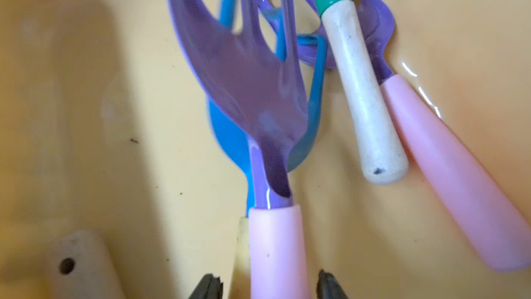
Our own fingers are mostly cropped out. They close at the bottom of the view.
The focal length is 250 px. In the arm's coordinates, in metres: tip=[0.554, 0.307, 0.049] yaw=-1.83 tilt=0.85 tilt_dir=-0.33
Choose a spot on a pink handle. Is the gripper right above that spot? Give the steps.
Pink handle: pixel (509, 247)
Where the gripper would land: (263, 287)
Offset right in the picture ~ 0.116 m
Offset up in the picture ~ 0.013 m
Picture right, in the arm's axes = (cos(yaw), sin(yaw)) = (cos(-1.83), sin(-1.83)) = (-0.256, -0.967)
Picture up, in the arm's axes = (-sin(yaw), cos(yaw)) = (0.967, -0.256)
Move = offset right * picture right + offset up * picture up = 0.116 * (-0.256, -0.967) + 0.013 * (0.967, -0.256) = (-0.017, -0.116) m
Goal = tip + move = (0.554, 0.307) + (-0.017, -0.116) = (0.537, 0.191) m
Distance to move = sqrt((-0.017)**2 + (-0.116)**2) = 0.117 m
Lined up (within 0.02 m)? 0.117 >= 0.02, so no
